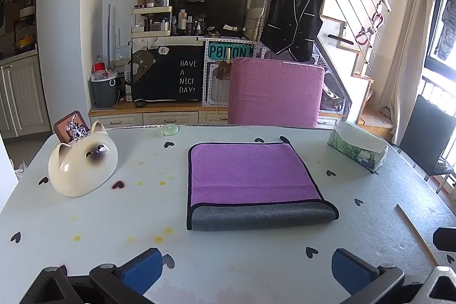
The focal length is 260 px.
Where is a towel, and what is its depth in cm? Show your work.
Location: (253, 181)
Edge pixels: (187, 189), (313, 179)
Size in the image = √((313 - 187)² + (189 - 179)²) = 126 px
Physical size ≈ 30.1 cm
Depth = focal length × physical size / size in the image = 260 × 30.1 / 126 = 62.1 cm
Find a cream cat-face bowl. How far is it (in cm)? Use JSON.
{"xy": [83, 165], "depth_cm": 44.8}
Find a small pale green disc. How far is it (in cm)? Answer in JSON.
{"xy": [169, 129], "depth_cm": 71.8}
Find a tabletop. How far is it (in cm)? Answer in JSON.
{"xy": [76, 215], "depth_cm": 43.5}
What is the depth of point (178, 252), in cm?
41.8
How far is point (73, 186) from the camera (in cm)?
45.1
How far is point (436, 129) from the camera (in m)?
1.387
